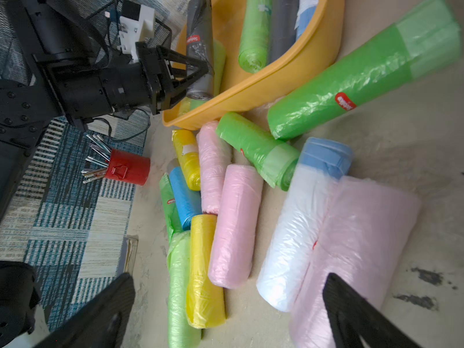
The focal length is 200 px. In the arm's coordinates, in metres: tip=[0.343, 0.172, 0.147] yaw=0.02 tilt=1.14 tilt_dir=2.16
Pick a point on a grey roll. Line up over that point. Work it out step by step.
Grey roll: pixel (195, 12)
Going straight down, the gripper lands at: (343, 275)
Gap right in the image ≈ -0.102 m
Gap up in the image ≈ 0.355 m
Image right, in the arm's axes = (cos(yaw), sin(yaw)) = (cos(0.02), sin(0.02)) = (1.000, 0.020)
Image up, in the arm's axes = (-sin(yaw), cos(yaw)) = (-0.020, 1.000)
Move = gap right · image right + gap up · image up = -0.102 · (1.000, 0.020) + 0.355 · (-0.020, 1.000) = (-0.109, 0.353) m
New position = tip + move = (0.343, 0.172) + (-0.109, 0.353) = (0.234, 0.525) m
Length of the move = √((-0.109)² + 0.353²) = 0.369 m
Lined up to begin with (within 0.02 m)? 0.369 ≥ 0.02, so no
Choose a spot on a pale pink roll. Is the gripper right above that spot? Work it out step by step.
Pale pink roll: pixel (236, 224)
Going straight down, the gripper lands at: (343, 275)
Gap right in the image ≈ -0.093 m
Gap up in the image ≈ 0.049 m
Image right, in the arm's axes = (cos(yaw), sin(yaw)) = (cos(0.02), sin(0.02)) = (1.000, 0.020)
Image up, in the arm's axes = (-sin(yaw), cos(yaw)) = (-0.020, 1.000)
Move = gap right · image right + gap up · image up = -0.093 · (1.000, 0.020) + 0.049 · (-0.020, 1.000) = (-0.094, 0.047) m
New position = tip + move = (0.343, 0.172) + (-0.094, 0.047) = (0.249, 0.219) m
Length of the move = √((-0.094)² + 0.047²) = 0.105 m
Lined up (within 0.02 m)? 0.105 ≥ 0.02, so no
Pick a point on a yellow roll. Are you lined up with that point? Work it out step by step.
Yellow roll: pixel (205, 311)
Going straight down, the gripper lands at: (343, 275)
Gap right in the image ≈ -0.159 m
Gap up in the image ≈ -0.044 m
Image right, in the arm's axes = (cos(yaw), sin(yaw)) = (cos(0.02), sin(0.02)) = (1.000, 0.020)
Image up, in the arm's axes = (-sin(yaw), cos(yaw)) = (-0.020, 1.000)
Move = gap right · image right + gap up · image up = -0.159 · (1.000, 0.020) + (-0.044) · (-0.020, 1.000) = (-0.158, -0.047) m
New position = tip + move = (0.343, 0.172) + (-0.158, -0.047) = (0.185, 0.125) m
Length of the move = √((-0.158)² + (-0.047)²) = 0.165 m
Lined up (within 0.02 m)? 0.165 ≥ 0.02, so no
